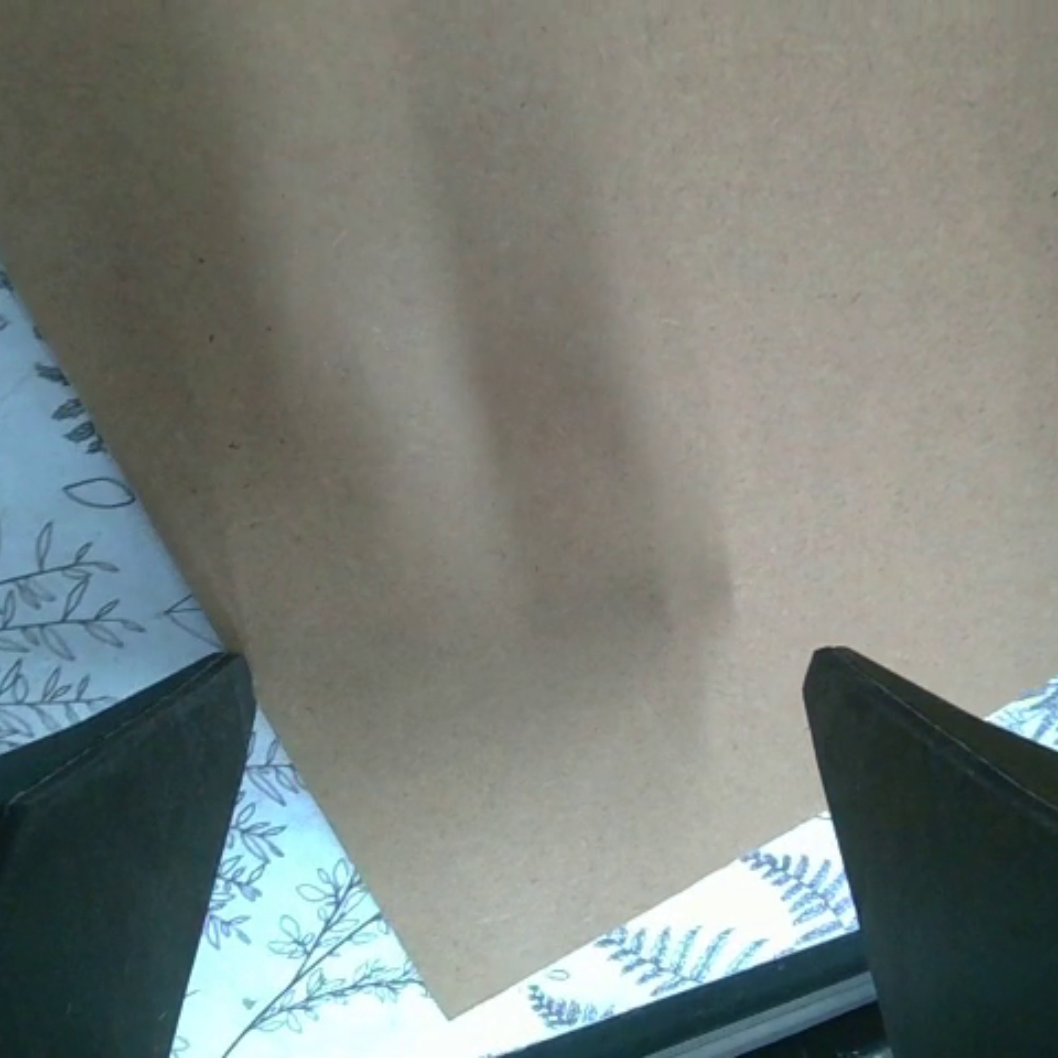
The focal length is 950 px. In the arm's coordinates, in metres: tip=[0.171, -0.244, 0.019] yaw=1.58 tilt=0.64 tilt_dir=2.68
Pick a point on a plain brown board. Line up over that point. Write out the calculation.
Plain brown board: pixel (657, 342)
Going straight down, the gripper lands at: (509, 624)
Gap right in the image ≈ 0.025 m
Gap up in the image ≈ 0.047 m
Image right, in the arm's axes = (cos(yaw), sin(yaw)) = (cos(1.58), sin(1.58)) = (-0.009, 1.000)
Image up, in the arm's axes = (-sin(yaw), cos(yaw)) = (-1.000, -0.009)
Move = gap right × image right + gap up × image up = 0.025 × (-0.009, 1.000) + 0.047 × (-1.000, -0.009) = (-0.047, 0.025) m
Target = tip + move = (0.171, -0.244) + (-0.047, 0.025) = (0.124, -0.219) m
Length of the move = √((-0.047)² + 0.025²) = 0.053 m
Lined up before moving (within 0.02 m)? 0.053 ≥ 0.02, so no
